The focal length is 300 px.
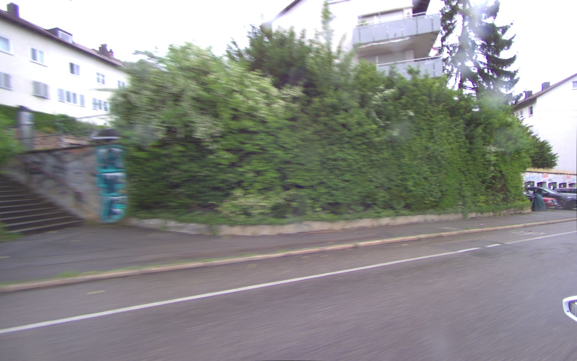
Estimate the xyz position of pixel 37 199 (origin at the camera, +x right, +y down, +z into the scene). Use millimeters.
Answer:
(-8373, 525, 9768)

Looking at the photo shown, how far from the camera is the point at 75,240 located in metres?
7.20

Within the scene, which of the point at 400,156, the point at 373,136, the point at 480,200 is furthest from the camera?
the point at 480,200

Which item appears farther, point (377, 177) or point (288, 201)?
point (377, 177)

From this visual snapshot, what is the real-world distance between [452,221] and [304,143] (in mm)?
7165

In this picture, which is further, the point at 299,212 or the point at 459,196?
the point at 459,196

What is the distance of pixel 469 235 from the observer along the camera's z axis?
935cm

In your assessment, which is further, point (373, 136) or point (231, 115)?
point (373, 136)

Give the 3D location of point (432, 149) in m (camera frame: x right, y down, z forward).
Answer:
(5.84, -1.31, 12.20)

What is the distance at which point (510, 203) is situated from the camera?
1593 centimetres

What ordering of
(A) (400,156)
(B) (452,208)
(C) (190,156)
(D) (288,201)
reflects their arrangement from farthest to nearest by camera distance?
(B) (452,208), (A) (400,156), (D) (288,201), (C) (190,156)

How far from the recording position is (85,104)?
28.2 m

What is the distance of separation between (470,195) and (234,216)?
11716 mm

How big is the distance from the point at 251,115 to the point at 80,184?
19.7 ft

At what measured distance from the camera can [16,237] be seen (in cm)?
748

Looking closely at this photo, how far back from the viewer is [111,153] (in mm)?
9179

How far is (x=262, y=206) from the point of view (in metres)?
8.60

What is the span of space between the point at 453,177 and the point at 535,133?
4057 cm

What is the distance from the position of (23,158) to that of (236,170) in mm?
7737

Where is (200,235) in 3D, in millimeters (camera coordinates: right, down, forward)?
(-2536, 1427, 8291)

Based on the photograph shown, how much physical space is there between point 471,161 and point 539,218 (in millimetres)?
3720

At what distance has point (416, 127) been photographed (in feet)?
40.0

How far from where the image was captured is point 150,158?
28.1ft
